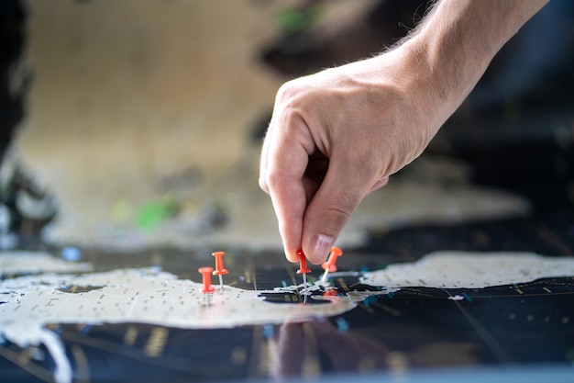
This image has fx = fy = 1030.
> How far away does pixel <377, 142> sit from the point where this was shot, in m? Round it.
0.51 m.
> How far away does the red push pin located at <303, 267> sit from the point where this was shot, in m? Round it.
0.54 m.
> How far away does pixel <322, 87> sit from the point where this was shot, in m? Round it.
0.52 m.
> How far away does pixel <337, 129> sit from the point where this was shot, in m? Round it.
0.51 m.
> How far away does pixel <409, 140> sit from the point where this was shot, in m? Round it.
0.52 m.
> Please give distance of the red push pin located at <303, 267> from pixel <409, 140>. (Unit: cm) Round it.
9 cm.
